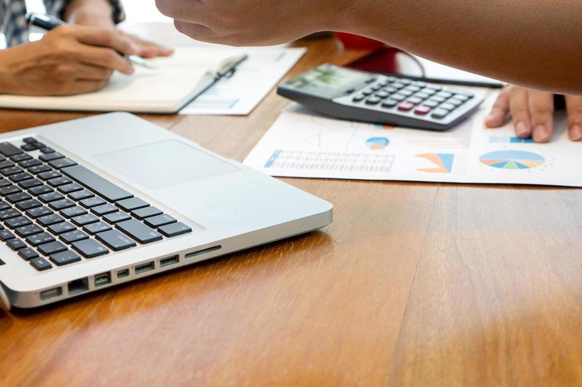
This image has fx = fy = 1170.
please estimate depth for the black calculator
100.7cm
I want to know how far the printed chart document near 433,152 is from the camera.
91.9cm
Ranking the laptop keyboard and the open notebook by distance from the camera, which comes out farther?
the open notebook
